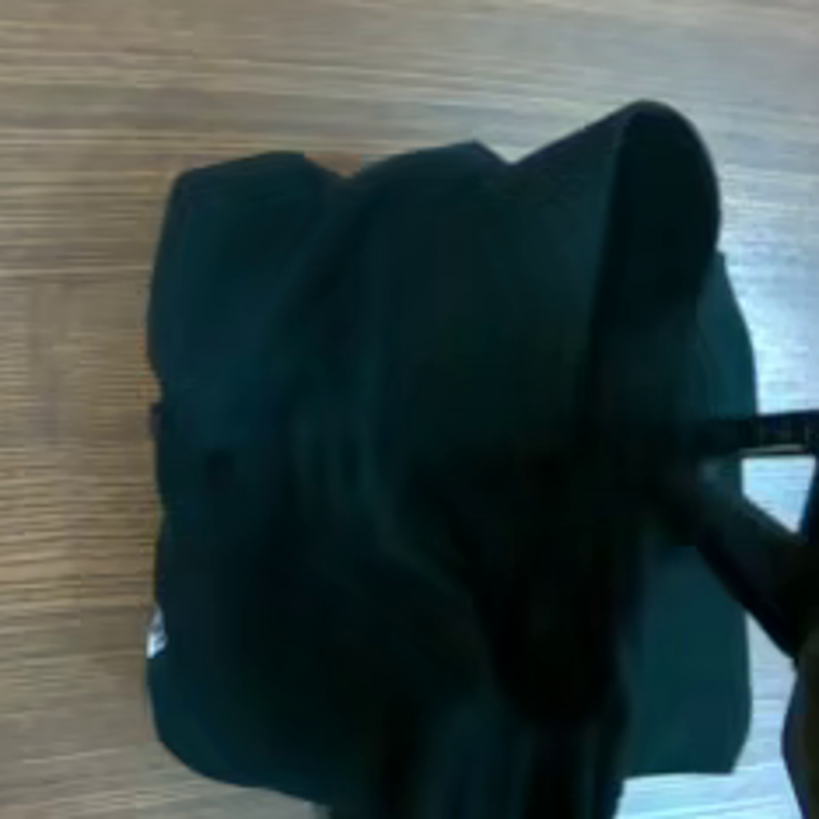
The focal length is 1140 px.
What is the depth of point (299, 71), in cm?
38.7
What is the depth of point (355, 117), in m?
0.394
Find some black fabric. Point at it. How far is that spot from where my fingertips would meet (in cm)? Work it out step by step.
Where the fingertips would meet: pixel (240, 683), depth ≈ 9.5 cm
Black fabric: pixel (446, 330), depth ≈ 34.4 cm
Forward = object depth - fingertip depth = 34.4 - 9.5 = 24.9 cm
Right of the fingertips ≈ 6.0 cm
Down from the fingertips ≈ -1.9 cm
Total distance = √(forward² + right² + down²) = √(24.9² + 6.0² + (-1.9)²) = 25.7 cm
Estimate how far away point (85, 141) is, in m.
0.363
